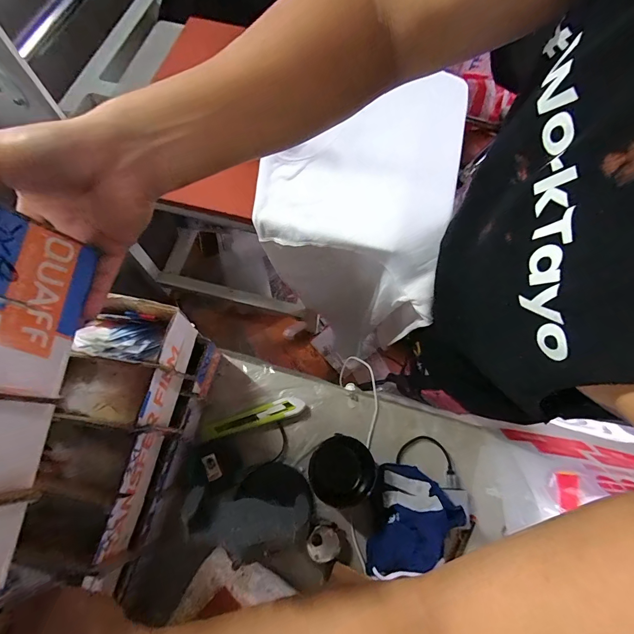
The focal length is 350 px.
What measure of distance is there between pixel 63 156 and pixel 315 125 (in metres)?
0.183

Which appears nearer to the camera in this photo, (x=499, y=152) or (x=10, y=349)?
(x=10, y=349)

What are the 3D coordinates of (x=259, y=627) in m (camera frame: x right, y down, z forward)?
(-0.040, 0.215, 0.242)

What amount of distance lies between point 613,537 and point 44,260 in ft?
1.185

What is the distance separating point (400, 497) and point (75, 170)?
0.473 meters

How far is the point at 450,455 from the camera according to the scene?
51.6 cm

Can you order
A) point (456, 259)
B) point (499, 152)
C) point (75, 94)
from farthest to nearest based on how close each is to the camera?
point (75, 94)
point (456, 259)
point (499, 152)

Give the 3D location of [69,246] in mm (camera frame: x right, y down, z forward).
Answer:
(-179, -51, 253)

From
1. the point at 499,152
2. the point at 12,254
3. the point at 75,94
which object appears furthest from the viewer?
the point at 75,94

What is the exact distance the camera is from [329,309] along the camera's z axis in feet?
2.523

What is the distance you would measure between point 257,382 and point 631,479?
0.566 meters

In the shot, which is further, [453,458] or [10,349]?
[453,458]

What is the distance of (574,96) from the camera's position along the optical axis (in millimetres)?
214

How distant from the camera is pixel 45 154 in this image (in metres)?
0.215

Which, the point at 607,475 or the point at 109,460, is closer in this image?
the point at 109,460

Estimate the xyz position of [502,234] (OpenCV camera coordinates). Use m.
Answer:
(0.148, -0.066, 0.279)

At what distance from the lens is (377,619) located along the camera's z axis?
8.85 inches

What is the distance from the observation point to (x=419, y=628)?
0.213 metres

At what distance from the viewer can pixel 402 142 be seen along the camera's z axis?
53.1cm

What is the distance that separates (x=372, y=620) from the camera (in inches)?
8.87

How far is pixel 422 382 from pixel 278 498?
307mm

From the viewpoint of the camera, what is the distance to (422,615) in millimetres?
218

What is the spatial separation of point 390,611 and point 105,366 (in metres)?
0.387
